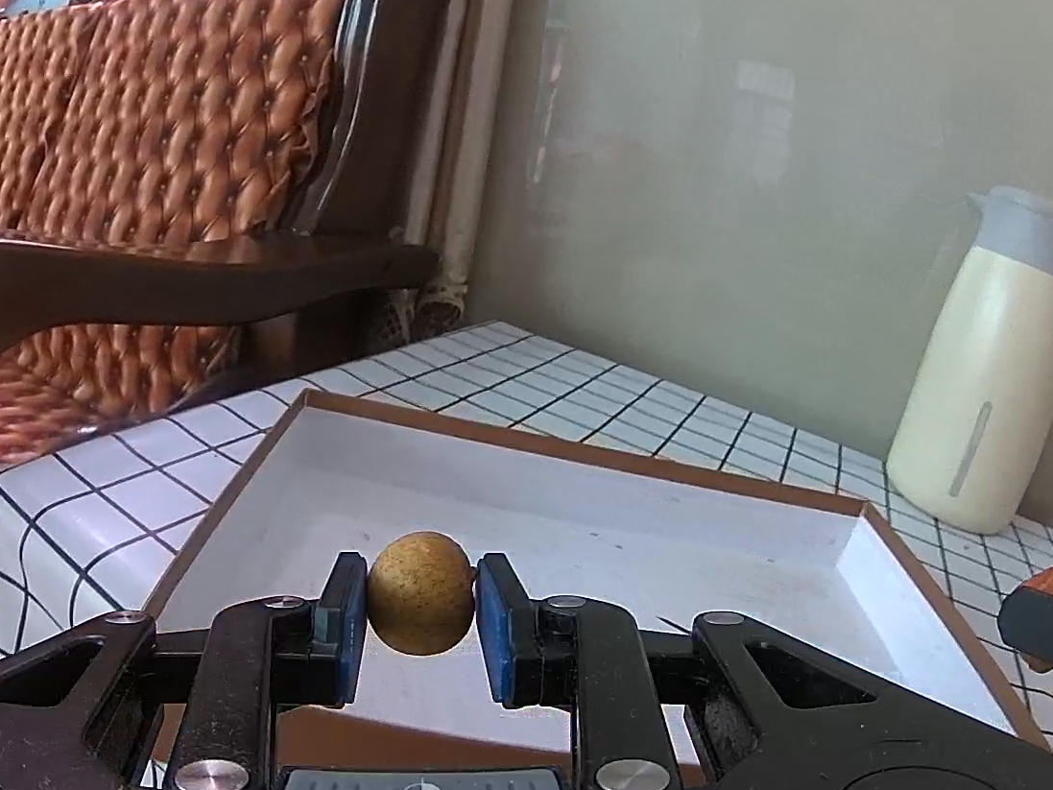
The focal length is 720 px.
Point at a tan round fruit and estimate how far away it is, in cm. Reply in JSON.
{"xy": [420, 604], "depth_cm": 12.6}
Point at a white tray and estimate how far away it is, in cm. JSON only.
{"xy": [676, 542], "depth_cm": 37.0}
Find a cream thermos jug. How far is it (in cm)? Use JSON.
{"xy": [986, 391], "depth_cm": 42.4}
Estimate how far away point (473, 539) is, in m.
0.347
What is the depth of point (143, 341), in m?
0.716
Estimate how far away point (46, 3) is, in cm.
99.4
